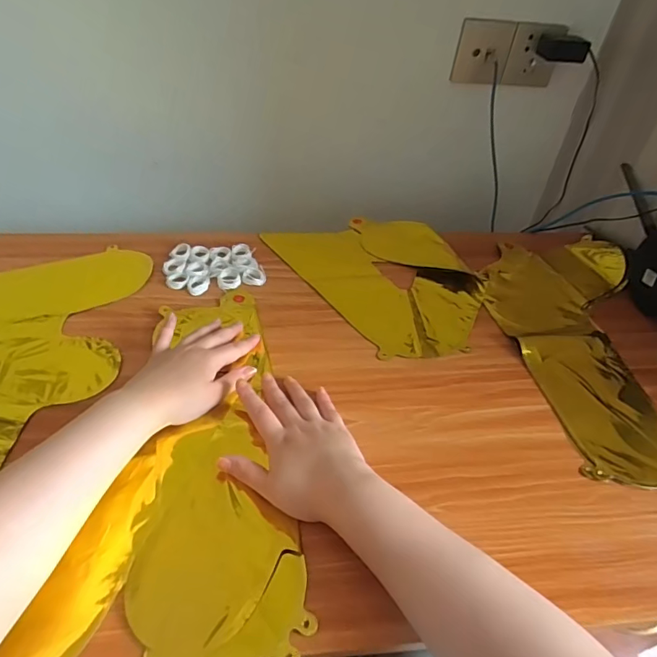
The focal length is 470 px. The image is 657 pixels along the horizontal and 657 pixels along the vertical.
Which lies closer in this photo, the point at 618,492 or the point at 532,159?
the point at 618,492

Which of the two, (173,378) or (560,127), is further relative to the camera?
(560,127)

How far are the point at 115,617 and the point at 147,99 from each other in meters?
0.861

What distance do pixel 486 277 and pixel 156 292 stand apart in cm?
45.5

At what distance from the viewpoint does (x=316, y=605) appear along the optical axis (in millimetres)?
363

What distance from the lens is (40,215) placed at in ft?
2.924

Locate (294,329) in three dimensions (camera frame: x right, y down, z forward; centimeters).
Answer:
(-4.2, 0.1, 58.6)

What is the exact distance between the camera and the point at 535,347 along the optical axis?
22.53 inches

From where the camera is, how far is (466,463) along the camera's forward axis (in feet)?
1.508

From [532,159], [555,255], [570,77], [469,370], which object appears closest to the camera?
[469,370]

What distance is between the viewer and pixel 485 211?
2.737ft

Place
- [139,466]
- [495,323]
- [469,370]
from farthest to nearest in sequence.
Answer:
[495,323], [469,370], [139,466]

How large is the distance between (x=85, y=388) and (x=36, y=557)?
0.209 metres

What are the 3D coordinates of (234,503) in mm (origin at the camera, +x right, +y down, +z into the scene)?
(-83, 156, 416)

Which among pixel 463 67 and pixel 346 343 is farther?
pixel 463 67

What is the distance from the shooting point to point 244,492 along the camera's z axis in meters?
0.424

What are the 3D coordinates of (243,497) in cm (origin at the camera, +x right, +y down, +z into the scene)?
(-7.7, 15.2, 42.1)

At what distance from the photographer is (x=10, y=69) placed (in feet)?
2.613

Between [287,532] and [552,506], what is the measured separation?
0.800 ft

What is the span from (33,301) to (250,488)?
389 mm

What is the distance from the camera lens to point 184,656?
334 millimetres

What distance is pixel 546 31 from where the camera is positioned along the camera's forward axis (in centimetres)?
72.0

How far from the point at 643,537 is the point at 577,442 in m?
0.101
